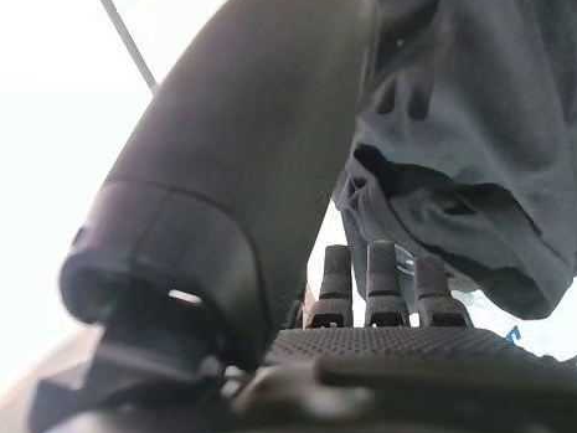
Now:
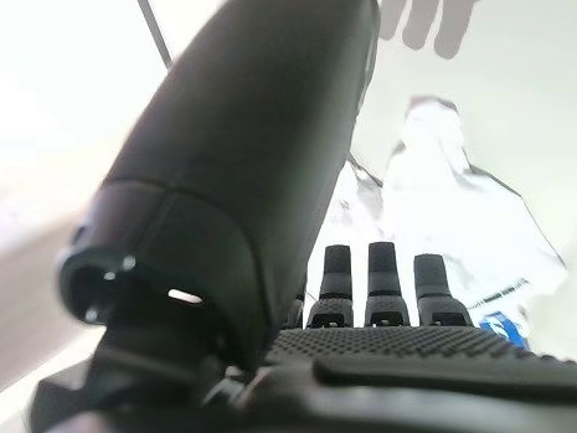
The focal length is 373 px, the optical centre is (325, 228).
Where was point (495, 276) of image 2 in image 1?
[576, 338]
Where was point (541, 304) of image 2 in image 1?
out of view
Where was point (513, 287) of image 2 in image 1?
out of view
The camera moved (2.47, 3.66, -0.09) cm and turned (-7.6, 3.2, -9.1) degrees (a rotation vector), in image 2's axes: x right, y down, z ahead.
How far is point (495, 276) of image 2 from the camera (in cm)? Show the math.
Match in image 1: (576, 338)
Lens distortion: small
With the camera's turn undone = (576, 338) rotated by (7.6, -3.2, 9.1) degrees = (524, 317)
Shift in y = 317 - 276 = 41 px
Pixels from centre = 317 - 228 = 89 px
Depth = (focal length * move down - pixels from centre * move ahead) / shift = (373 * 3.66 - 89 * (-0.09)) / 41 = (1365.18 - (-8.01)) / 41 = 1373.19 / 41 = 33.5 cm
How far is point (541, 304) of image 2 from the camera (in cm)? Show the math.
Match in image 1: out of view, so can't triangulate
Depth by eye ~ 36.0 cm
